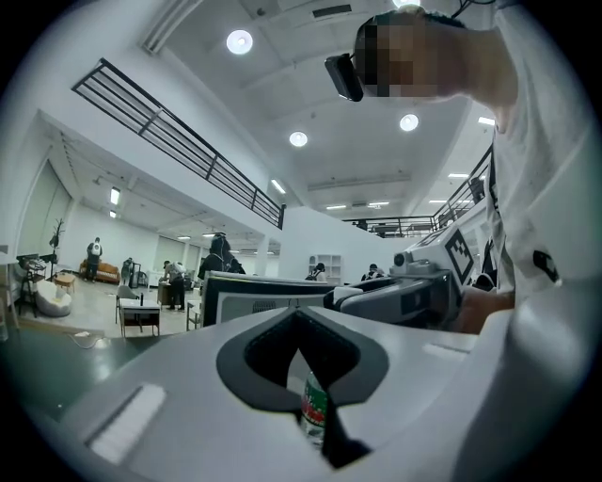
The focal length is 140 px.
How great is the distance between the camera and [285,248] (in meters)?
4.826

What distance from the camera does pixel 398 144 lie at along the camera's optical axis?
3.806 meters

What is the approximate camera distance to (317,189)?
23.067 feet

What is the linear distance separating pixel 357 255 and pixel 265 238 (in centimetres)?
277.6

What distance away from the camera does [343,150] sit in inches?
182.63

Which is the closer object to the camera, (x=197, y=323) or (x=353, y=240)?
(x=197, y=323)

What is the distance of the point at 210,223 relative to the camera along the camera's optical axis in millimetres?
3824

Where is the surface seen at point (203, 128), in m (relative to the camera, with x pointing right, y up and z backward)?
(-2.050, 2.438, -2.341)

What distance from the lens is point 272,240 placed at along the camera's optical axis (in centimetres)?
472.0

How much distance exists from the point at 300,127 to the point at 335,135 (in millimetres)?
1203

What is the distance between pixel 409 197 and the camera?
6.143 metres

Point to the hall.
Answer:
(173,281)

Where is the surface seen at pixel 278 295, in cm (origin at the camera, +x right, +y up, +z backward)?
(-3.7, -12.7, -29.8)

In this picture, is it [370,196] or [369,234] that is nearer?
[369,234]

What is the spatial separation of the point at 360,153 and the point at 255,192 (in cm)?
415.4

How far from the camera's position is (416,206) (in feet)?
21.267

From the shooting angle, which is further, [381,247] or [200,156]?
[381,247]

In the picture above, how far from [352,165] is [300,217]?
3172 millimetres
